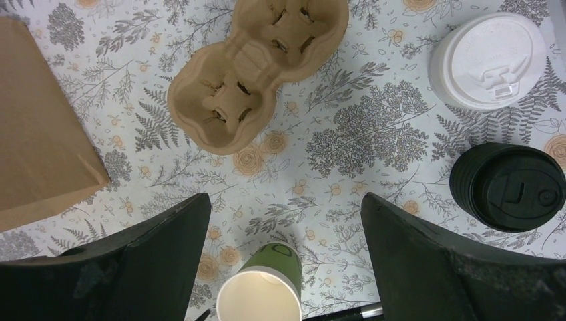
Side of the gripper the brown bag seen at column 53, row 173 is on (as seen in the image): left
Shifting the brown bag seen at column 53, row 173 onto where the white lid seen at column 496, row 66 is means going, along the camera's axes, 48 centimetres right, 10 centimetres up and 8 centimetres back.
Toward the brown pulp cup carrier seen at column 286, row 37, the brown bag seen at column 53, row 173 needs a camera-frame move of 28 centimetres right, 16 centimetres up and 2 centimetres back.
